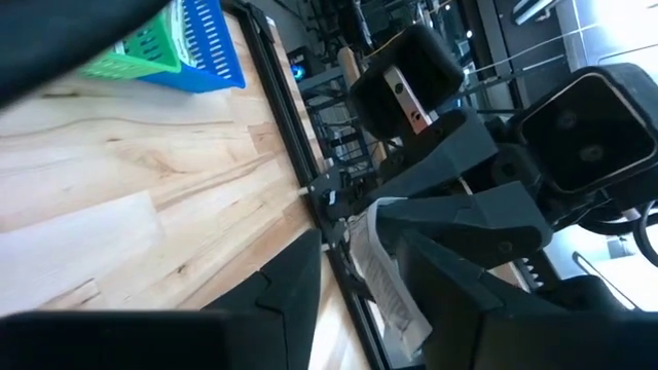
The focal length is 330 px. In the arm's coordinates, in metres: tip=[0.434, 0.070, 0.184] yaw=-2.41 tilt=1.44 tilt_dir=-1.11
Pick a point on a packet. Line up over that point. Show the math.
Packet: pixel (391, 288)
Where the gripper would land: (362, 246)
Gap right in the picture: about 0.007 m
Gap up in the picture: about -0.014 m
Picture right, in the arm's axes = (cos(yaw), sin(yaw)) = (cos(-2.41), sin(-2.41)) = (-0.744, -0.668)
Picture up, in the arm's axes = (-sin(yaw), cos(yaw)) = (0.668, -0.744)
Move = gap right * picture right + gap up * picture up = 0.007 * (-0.744, -0.668) + (-0.014) * (0.668, -0.744) = (-0.015, 0.006) m
Target = tip + move = (0.434, 0.070) + (-0.015, 0.006) = (0.419, 0.076) m
Length of the move = sqrt((-0.015)^2 + 0.006^2) = 0.016 m
Already lined up (within 0.02 m)? 0.016 < 0.02, so yes
